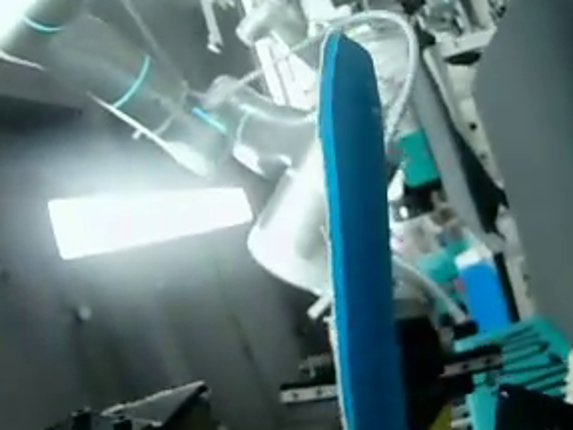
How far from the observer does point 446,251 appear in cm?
200.3

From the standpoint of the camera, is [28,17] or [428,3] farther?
[428,3]

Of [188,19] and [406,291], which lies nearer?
[406,291]

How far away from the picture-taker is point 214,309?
390.8 centimetres

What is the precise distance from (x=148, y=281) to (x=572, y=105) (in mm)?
3279

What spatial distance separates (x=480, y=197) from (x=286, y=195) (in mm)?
967

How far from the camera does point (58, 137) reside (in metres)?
2.650

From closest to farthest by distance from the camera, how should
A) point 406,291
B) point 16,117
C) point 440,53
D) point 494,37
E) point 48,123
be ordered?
point 406,291, point 494,37, point 440,53, point 16,117, point 48,123

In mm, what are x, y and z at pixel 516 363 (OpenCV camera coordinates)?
(299, 195, 474)

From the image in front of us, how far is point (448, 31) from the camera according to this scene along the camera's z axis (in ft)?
10.285

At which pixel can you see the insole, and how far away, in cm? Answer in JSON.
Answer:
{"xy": [362, 355], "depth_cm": 10.0}

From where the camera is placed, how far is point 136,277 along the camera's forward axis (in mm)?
3103

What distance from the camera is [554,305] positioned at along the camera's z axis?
0.492m

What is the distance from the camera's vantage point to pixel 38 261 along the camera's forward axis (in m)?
2.277

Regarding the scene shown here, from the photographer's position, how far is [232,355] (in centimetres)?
390.9

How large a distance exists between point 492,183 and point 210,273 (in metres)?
3.233

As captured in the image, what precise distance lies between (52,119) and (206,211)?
57.15 inches

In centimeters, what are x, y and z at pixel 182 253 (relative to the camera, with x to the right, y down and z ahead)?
(-93.9, 32.8, 372.1)
